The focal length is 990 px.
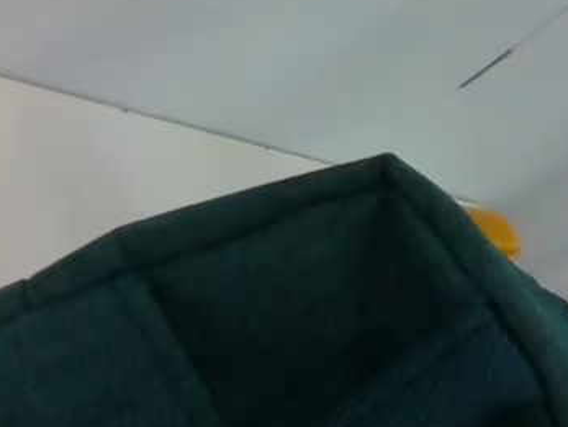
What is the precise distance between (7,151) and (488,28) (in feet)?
0.99

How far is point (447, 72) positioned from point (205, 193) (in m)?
0.19

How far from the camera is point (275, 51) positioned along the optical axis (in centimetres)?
52.4

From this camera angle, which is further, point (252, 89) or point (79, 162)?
point (252, 89)

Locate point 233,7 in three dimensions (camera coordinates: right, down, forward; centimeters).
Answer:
(-2.4, -9.9, 47.4)

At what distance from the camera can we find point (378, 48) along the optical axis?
1.847ft

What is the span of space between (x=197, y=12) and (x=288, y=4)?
0.05 metres

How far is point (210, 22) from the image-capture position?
1.570ft

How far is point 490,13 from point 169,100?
19.8cm

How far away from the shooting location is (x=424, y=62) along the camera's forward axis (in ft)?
1.98

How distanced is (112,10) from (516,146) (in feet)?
1.47

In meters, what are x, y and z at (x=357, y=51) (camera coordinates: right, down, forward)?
(0.041, -0.092, 0.558)

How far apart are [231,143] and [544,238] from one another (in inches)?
23.76

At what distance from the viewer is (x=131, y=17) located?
1.483 ft

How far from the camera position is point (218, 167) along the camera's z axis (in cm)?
56.6

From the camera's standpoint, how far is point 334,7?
508mm

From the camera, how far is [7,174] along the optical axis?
42.4cm

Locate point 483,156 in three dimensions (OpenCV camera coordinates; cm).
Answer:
(16.0, -4.6, 79.3)

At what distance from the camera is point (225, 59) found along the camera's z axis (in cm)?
51.2
